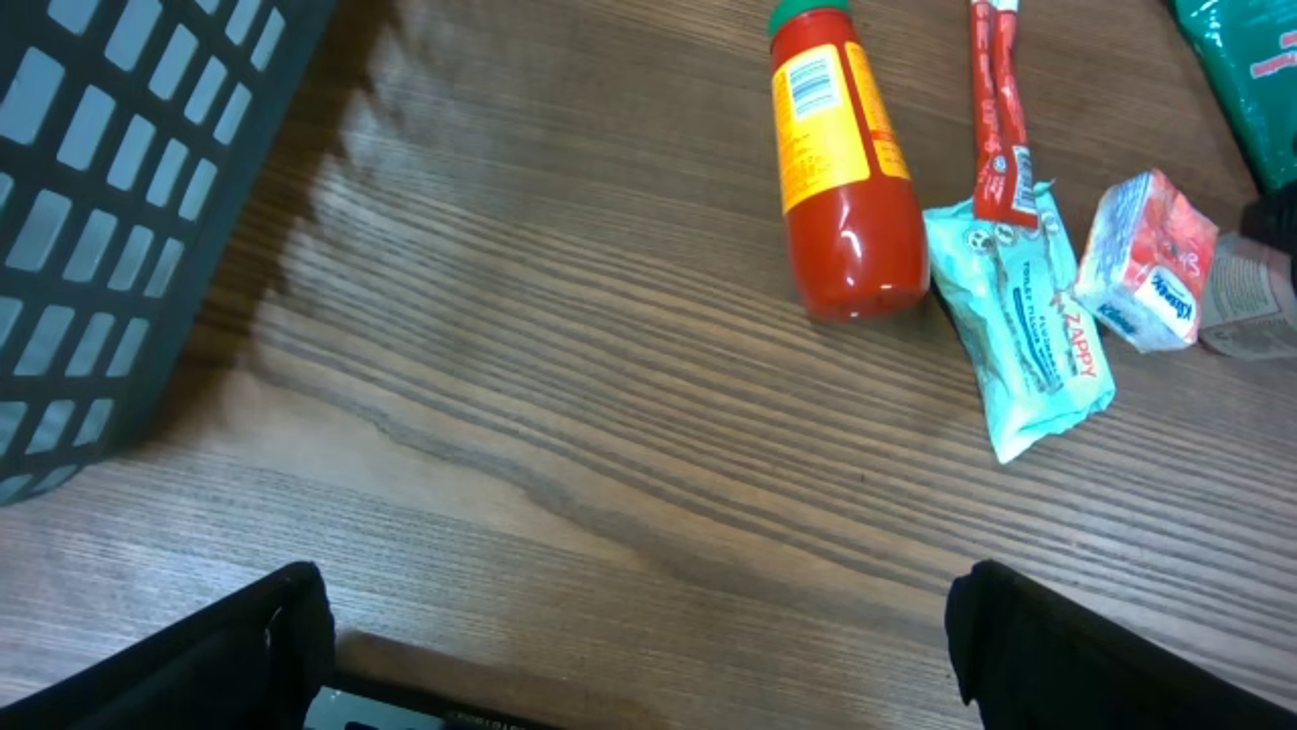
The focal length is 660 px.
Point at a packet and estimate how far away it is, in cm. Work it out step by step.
Position in the image: (1150, 250)
Opposite edges: (1129, 340), (1166, 176)
Size in pixels = sqrt((1166 - 1129)^2 + (340 - 176)^2) = 168 px
Actual size: about 8.0 cm
Distance = focal length * actual size / size in pixels = 660 * 8.0 / 168 = 31.4 cm
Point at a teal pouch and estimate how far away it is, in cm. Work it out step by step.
Position in the image: (1002, 264)
Opposite edges: (990, 224), (1061, 431)
Size in pixels = sqrt((1061 - 990)^2 + (431 - 224)^2) = 219 px
Actual size: about 10.5 cm
Distance = focal length * actual size / size in pixels = 660 * 10.5 / 219 = 31.6 cm
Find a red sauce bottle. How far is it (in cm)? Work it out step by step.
Position in the image: (858, 242)
Opposite edges: (780, 165), (899, 146)
Size in pixels = sqrt((899 - 780)^2 + (165 - 146)^2) = 121 px
Actual size: about 5.2 cm
Distance = focal length * actual size / size in pixels = 660 * 5.2 / 121 = 28.4 cm
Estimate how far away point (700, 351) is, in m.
0.34
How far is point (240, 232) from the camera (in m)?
0.33
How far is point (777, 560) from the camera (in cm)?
32.9
